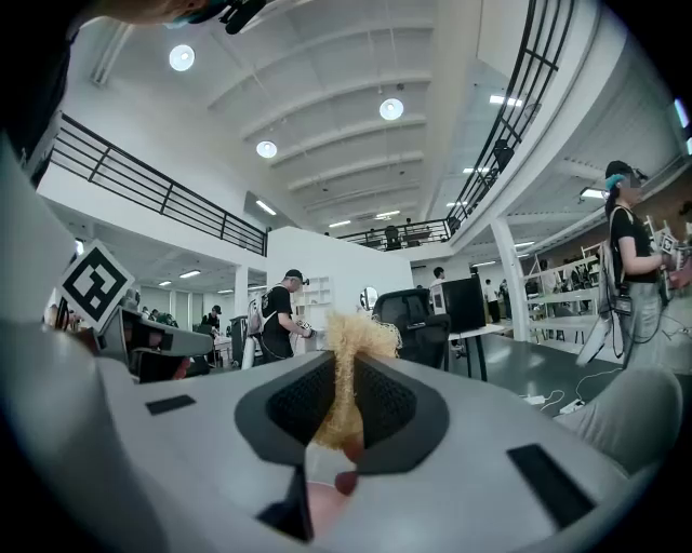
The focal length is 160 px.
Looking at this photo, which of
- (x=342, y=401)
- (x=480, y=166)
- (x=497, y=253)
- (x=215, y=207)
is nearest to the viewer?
(x=342, y=401)

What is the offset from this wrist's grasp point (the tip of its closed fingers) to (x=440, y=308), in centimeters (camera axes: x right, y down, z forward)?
(90.5, 29.8, 130.0)

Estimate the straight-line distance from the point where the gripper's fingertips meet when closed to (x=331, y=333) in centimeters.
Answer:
1.1

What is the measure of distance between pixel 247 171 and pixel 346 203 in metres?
3.78

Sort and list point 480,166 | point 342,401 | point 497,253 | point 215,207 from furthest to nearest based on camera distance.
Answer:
point 497,253 > point 215,207 > point 480,166 > point 342,401

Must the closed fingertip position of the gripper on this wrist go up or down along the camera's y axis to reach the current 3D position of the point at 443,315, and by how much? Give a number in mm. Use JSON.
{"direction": "down", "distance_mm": 171}

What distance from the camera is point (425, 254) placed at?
467.2cm

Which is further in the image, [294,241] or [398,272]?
[294,241]

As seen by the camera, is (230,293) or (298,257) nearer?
(298,257)

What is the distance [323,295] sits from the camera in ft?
12.14

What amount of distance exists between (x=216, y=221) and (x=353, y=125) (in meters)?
4.31

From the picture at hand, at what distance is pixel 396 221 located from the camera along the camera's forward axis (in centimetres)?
637.6

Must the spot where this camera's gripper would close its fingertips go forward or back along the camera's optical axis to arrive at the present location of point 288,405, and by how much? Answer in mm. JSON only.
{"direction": "back", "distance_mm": 47}

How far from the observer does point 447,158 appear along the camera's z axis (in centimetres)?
340.6

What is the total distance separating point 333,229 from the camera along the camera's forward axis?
689.0cm

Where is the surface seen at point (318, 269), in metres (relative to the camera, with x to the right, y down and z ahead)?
(-0.668, -0.051, 3.851)

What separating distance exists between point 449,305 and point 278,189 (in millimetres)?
6022

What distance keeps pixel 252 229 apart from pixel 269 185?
1777mm

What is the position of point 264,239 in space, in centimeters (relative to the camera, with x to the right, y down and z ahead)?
(-248.6, -98.4, 458.7)

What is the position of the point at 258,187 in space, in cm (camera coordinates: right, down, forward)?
(-276.6, -267.2, 446.0)

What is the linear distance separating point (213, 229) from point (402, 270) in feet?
14.50

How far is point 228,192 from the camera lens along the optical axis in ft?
11.64

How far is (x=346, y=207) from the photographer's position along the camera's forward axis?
6.53 m

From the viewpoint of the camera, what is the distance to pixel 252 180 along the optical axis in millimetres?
4218

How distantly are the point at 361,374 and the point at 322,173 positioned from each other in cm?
608.7

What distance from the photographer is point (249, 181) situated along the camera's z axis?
412.3 cm
